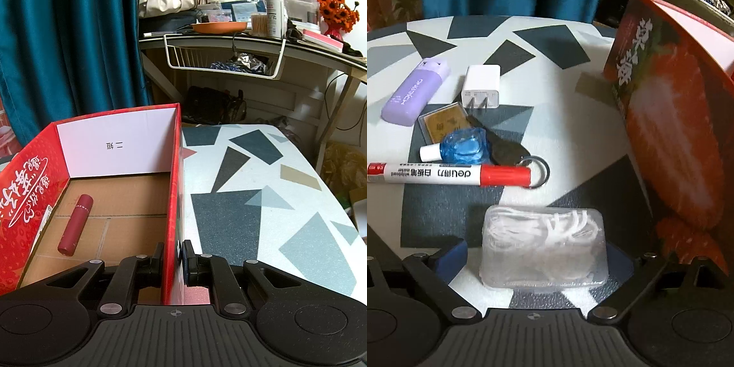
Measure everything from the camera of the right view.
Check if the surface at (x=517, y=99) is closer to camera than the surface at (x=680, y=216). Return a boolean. false
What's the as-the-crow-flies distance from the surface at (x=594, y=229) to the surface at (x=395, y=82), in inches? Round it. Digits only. 11
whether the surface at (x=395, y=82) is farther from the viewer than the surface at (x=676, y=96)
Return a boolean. true
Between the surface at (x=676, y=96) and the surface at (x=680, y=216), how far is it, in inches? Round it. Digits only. 4
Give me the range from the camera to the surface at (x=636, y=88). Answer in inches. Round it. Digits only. 9
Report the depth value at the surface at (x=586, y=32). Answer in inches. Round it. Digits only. 15
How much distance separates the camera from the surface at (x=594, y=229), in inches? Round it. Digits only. 6
